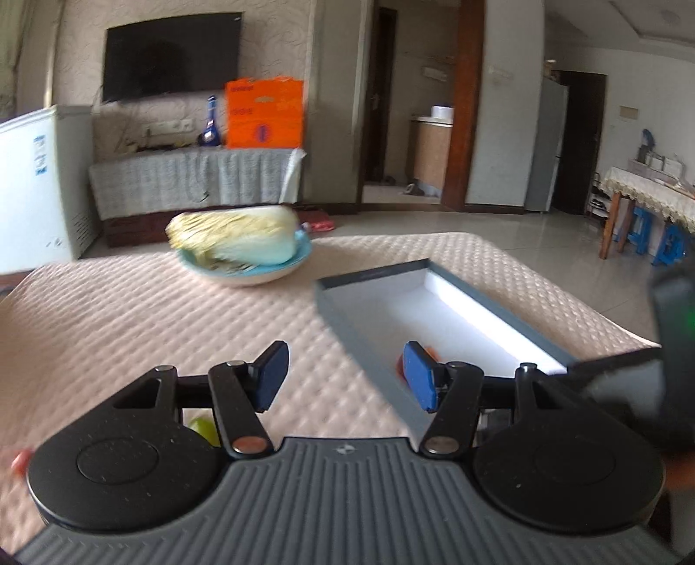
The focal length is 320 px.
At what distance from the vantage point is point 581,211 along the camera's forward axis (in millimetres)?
3395

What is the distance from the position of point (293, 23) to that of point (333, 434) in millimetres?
2295

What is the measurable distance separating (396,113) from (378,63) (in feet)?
2.069

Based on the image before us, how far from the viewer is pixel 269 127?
1572 millimetres

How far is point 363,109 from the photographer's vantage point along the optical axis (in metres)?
2.051

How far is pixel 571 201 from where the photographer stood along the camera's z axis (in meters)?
3.408

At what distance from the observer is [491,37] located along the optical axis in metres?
2.016

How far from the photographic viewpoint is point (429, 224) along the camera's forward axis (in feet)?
7.836

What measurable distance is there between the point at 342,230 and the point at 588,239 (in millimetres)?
2501

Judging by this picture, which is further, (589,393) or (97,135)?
(97,135)

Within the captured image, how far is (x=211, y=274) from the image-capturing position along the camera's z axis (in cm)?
39.9

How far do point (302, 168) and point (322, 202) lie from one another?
294 mm

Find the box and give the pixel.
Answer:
[369,330]

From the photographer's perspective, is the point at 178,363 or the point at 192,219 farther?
the point at 192,219

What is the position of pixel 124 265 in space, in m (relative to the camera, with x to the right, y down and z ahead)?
(-0.369, -0.012, 0.447)

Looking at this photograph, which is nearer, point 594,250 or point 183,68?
point 183,68

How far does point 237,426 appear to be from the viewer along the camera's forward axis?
0.066 m

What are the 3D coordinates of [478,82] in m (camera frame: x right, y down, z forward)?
(1.097, -1.579, 2.199)
